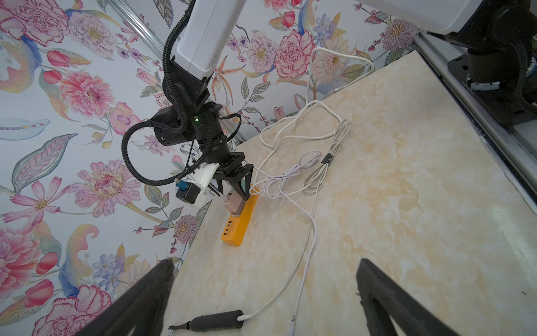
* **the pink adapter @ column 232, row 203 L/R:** left
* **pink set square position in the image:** pink set square not visible
